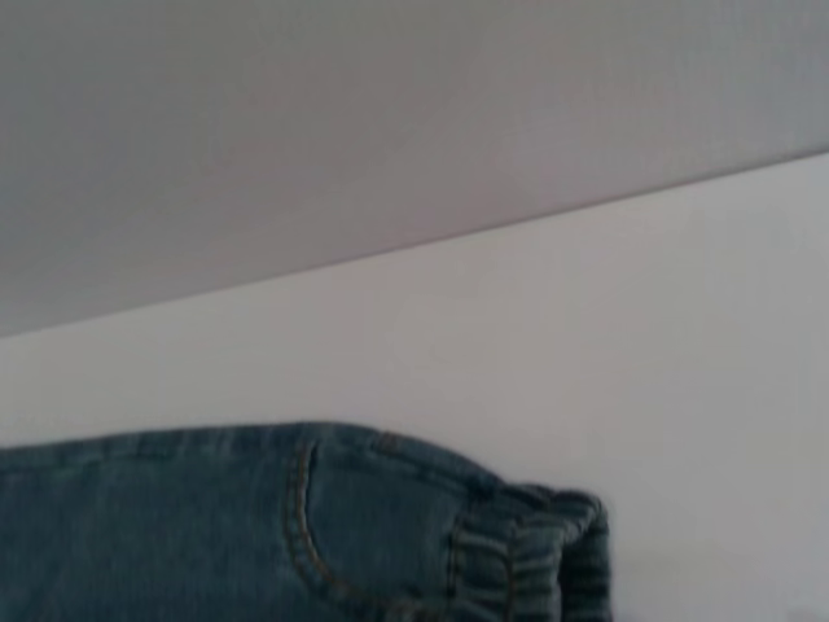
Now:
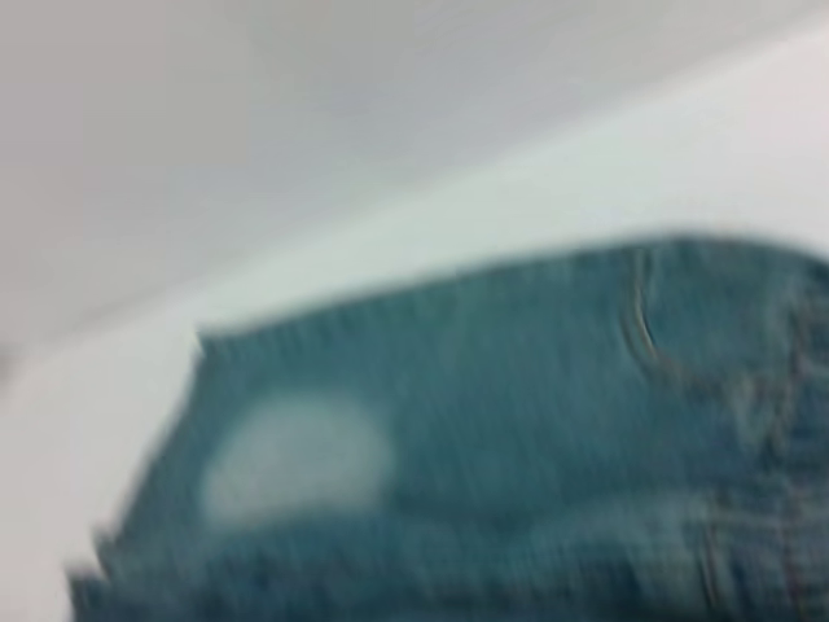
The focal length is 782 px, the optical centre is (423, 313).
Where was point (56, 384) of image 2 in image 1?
out of view
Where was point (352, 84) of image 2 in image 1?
out of view
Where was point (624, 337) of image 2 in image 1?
[284, 540]
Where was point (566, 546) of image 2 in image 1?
out of view
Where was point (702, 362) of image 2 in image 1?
[361, 581]
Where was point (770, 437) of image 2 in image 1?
out of view
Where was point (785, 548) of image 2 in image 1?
out of view
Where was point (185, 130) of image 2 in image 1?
out of view
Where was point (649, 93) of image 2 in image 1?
[325, 245]
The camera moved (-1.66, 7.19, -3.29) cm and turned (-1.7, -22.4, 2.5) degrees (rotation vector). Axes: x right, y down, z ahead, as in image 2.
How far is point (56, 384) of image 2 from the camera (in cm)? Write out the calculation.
Match in image 1: out of view, so can't triangulate
Estimated depth ≈ 83.4 cm
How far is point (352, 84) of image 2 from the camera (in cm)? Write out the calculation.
Match in image 1: out of view, so can't triangulate
Estimated depth ≈ 47.3 cm
